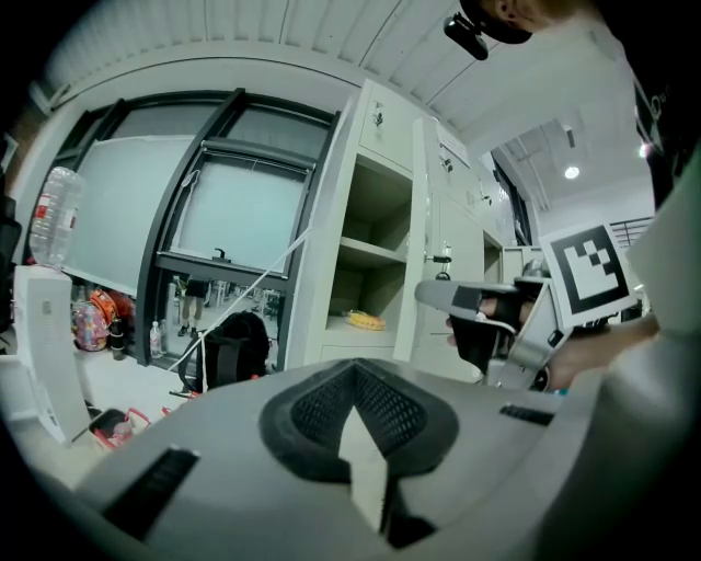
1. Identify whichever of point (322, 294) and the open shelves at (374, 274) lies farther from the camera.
the open shelves at (374, 274)
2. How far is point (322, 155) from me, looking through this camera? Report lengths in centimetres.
approximately 103.6 cm
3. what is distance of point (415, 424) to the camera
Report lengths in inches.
approximately 2.1 in
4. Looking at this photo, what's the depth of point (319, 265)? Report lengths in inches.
approximately 12.3 in
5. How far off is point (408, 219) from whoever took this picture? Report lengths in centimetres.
approximately 54.4 cm
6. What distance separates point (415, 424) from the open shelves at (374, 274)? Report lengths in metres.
approximately 0.653 m
